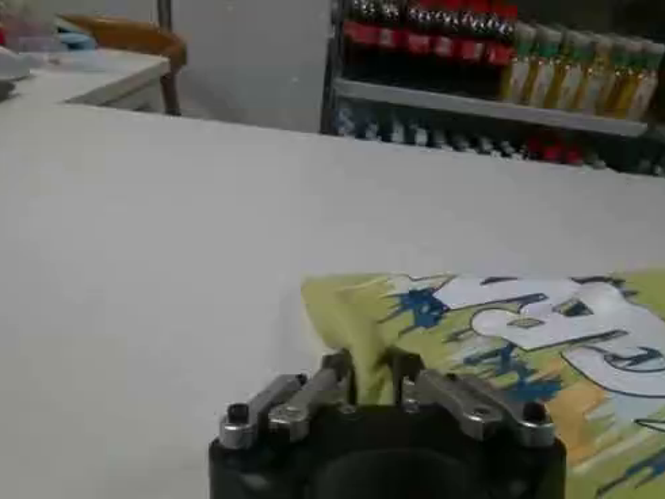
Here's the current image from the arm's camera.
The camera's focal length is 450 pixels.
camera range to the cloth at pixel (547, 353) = 25.0 centimeters
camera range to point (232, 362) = 22.4 centimeters
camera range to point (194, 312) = 25.5 centimeters
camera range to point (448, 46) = 117.1 centimeters
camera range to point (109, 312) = 24.6 centimeters
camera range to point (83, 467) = 17.1 centimeters
